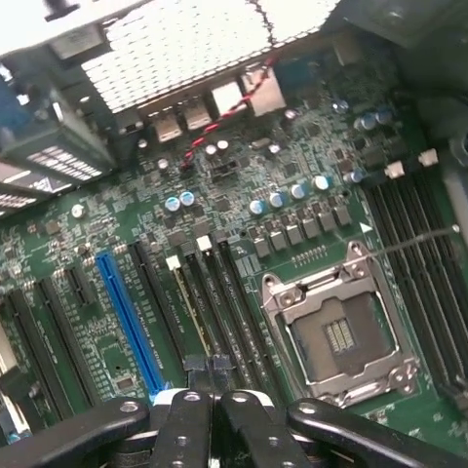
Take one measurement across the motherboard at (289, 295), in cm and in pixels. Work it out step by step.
Physical size ≈ 29.4 cm
Edge pixels: (9, 414), (455, 226)
Size in pixels = √((455 - 9)² + (414 - 226)²) = 484 px
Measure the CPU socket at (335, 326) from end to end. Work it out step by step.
Physical size ≈ 8.4 cm
Edge pixels: (316, 274), (363, 399)
Size in pixels = √((363 - 316)² + (399 - 274)²) = 134 px
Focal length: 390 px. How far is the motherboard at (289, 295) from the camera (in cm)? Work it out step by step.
Distance from the camera = focal length · physical size / size in pixels = 390 · 29.4 / 484 = 23.7 cm
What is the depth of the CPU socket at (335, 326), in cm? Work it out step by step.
Distance from the camera = focal length · physical size / size in pixels = 390 · 8.4 / 134 = 24.4 cm
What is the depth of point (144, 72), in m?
0.162
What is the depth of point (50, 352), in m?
0.241
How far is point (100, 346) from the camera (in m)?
0.240
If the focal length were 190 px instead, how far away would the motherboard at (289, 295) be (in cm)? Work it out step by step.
Distance from the camera = focal length · physical size / size in pixels = 190 · 29.4 / 484 = 11.5 cm
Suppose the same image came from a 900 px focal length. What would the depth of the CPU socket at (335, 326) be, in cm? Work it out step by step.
Distance from the camera = focal length · physical size / size in pixels = 900 · 8.4 / 134 = 56.4 cm
